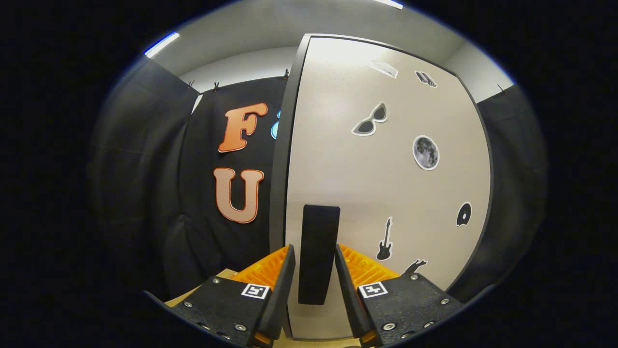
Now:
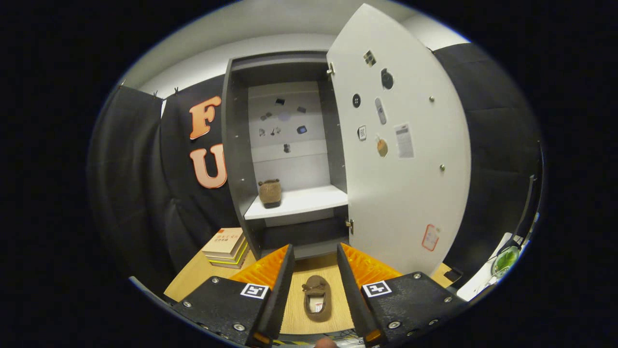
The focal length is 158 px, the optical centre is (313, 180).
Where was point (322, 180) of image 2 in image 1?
hidden
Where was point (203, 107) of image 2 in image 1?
[244, 113]
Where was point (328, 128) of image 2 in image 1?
hidden
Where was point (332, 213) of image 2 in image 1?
hidden
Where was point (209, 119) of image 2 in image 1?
[248, 131]
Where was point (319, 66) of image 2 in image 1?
hidden
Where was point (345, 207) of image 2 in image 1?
hidden
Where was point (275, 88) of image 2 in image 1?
hidden
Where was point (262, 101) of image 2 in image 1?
hidden
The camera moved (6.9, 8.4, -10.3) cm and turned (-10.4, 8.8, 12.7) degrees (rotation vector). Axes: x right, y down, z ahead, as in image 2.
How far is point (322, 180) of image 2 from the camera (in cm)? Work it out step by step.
Match in image 1: hidden, so can't triangulate
Depth ≈ 74.3 cm
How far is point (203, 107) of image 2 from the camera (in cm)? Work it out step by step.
Match in image 1: (244, 113)
Lens distortion: too large to triangulate
Depth ≈ 71.9 cm
